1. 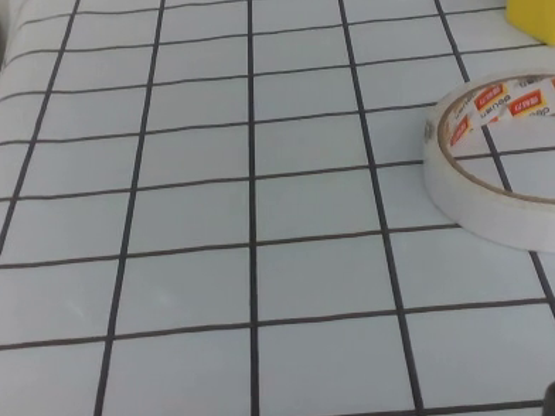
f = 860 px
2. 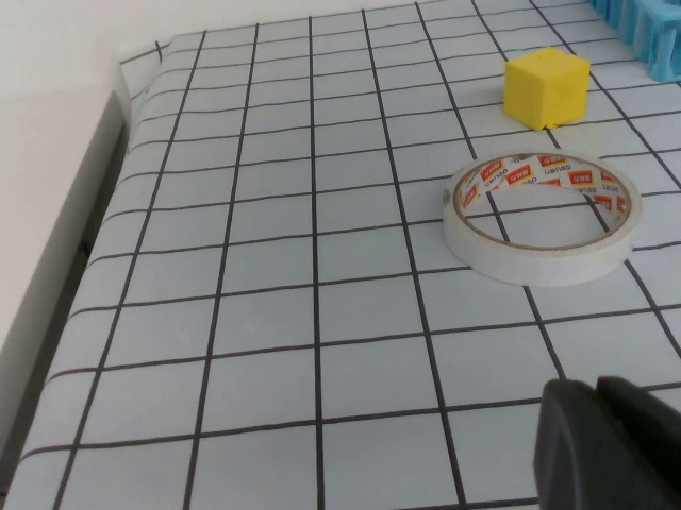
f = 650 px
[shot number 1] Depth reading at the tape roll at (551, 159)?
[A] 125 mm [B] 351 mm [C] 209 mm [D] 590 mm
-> B
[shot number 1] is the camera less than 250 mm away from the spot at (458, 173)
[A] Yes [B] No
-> B
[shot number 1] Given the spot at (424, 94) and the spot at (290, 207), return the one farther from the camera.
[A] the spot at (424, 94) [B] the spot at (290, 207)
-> A
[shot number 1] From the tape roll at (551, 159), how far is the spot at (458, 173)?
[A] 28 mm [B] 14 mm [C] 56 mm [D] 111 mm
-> C
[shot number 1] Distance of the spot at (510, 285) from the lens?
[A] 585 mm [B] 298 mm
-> B
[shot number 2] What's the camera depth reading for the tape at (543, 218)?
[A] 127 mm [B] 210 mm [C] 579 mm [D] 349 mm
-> D
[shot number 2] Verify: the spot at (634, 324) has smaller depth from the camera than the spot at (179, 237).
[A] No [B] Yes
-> B
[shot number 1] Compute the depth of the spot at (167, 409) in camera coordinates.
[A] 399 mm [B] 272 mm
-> B
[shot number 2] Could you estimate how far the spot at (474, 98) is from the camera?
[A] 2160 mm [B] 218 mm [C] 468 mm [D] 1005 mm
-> C
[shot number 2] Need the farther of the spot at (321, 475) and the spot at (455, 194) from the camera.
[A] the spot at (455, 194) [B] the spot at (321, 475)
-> A
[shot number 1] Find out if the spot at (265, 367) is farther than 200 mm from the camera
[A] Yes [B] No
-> A
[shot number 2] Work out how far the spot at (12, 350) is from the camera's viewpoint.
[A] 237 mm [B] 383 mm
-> B
